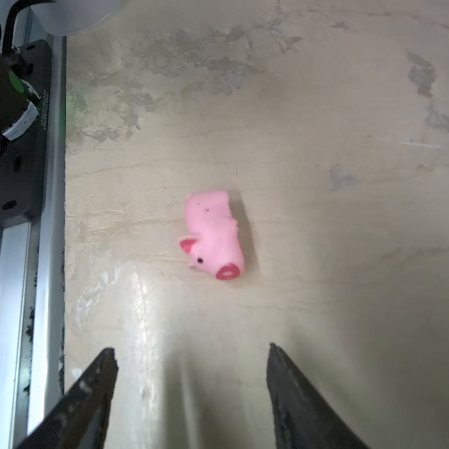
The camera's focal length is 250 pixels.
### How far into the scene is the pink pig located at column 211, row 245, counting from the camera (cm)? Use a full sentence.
From where the picture was taken, the pink pig located at column 211, row 245 is about 11.8 centimetres away.

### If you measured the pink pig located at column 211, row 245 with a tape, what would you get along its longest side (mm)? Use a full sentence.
A ruler laid along the pink pig located at column 211, row 245 would read about 41 millimetres.

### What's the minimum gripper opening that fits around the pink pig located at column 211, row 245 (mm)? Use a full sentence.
To grasp the pink pig located at column 211, row 245, the gripper must open about 28 millimetres.

